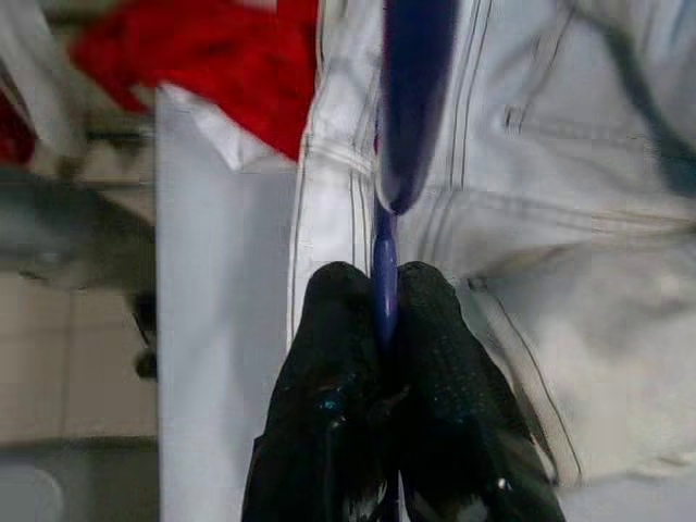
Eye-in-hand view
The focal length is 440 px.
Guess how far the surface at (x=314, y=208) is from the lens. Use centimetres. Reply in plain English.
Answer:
The camera is separated from the surface at (x=314, y=208) by 20.2 cm.
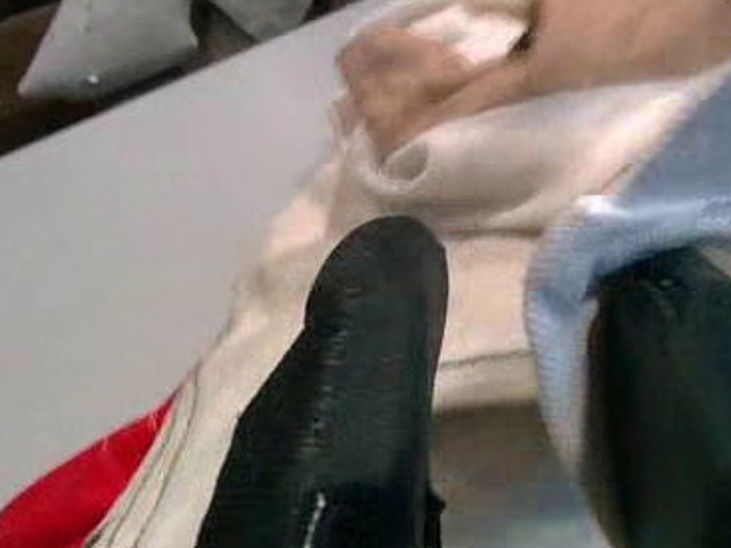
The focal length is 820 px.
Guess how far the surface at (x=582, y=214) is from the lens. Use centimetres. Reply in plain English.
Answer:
The camera is separated from the surface at (x=582, y=214) by 7.8 cm.
